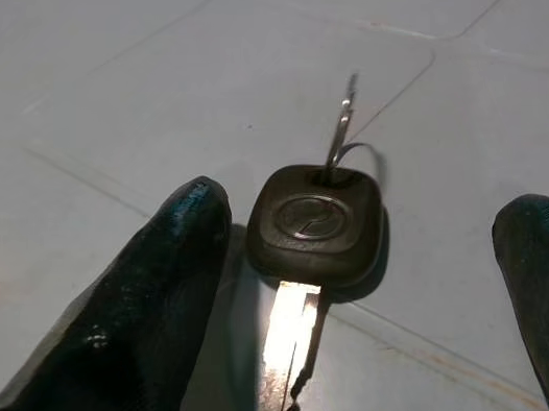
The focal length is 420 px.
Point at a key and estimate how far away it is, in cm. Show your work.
Location: (314, 232)
Opposite edges: (247, 232), (351, 285)
Span in pixels = sqrt((351 - 247)^2 + (285 - 232)^2) = 117 px
Actual span ≈ 2.7 cm
Depth = focal length * actual span / span in pixels = 420 * 2.7 / 117 = 9.7 cm
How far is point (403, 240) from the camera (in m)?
0.105
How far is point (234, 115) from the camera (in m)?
0.139
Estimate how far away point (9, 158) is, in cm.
13.5
